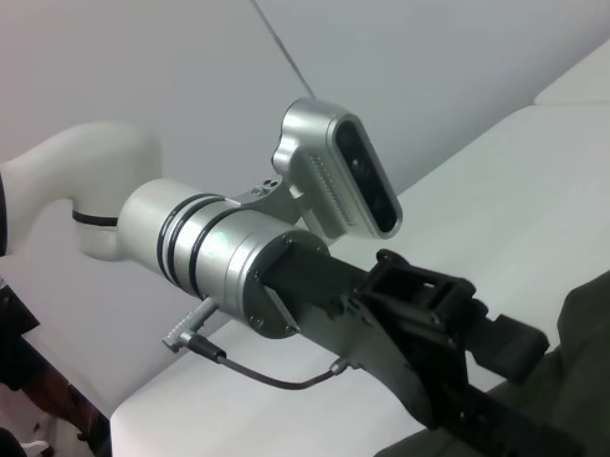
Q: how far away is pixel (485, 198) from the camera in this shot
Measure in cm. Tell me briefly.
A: 75.5 cm or so.
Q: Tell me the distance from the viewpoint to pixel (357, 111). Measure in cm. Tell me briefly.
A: Roughly 96.1 cm.
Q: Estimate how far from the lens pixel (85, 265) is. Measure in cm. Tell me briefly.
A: Estimated at 87.3 cm.
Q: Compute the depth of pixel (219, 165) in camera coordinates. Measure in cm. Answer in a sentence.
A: The camera is 92.4 cm from pixel (219, 165).
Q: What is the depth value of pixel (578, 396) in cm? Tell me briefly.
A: 37.4 cm or so.
